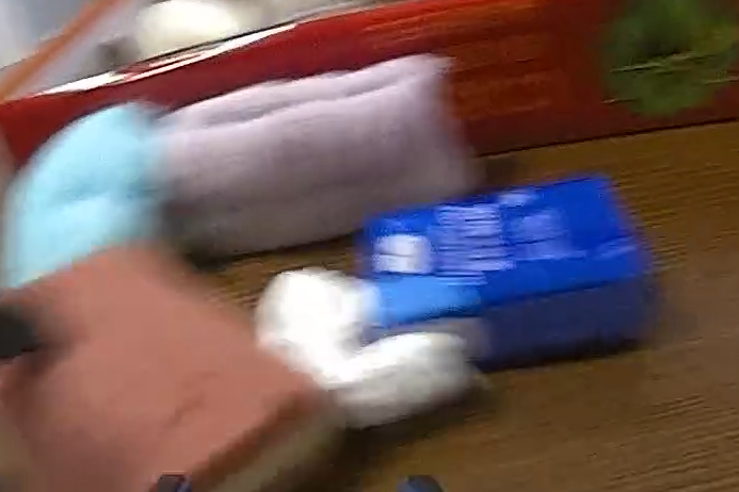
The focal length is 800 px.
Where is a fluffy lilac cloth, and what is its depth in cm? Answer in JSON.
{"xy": [273, 165], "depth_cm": 25.2}
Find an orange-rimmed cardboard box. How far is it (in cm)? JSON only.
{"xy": [653, 45], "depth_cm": 24.9}
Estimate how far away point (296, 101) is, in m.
0.262
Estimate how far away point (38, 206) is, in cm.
28.6
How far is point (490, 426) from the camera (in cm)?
19.8
